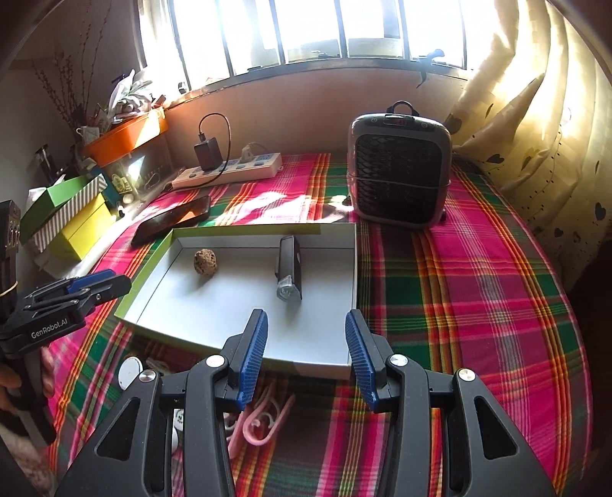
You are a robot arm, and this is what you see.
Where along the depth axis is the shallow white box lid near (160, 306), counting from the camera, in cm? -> 23.5 cm.
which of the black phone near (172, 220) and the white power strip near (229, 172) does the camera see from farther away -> The white power strip.
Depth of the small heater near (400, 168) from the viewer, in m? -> 0.220 m.
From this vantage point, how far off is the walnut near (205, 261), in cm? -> 24.3 cm.
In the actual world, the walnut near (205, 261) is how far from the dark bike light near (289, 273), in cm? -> 10.1 cm.
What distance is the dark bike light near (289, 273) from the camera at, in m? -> 0.210 m.
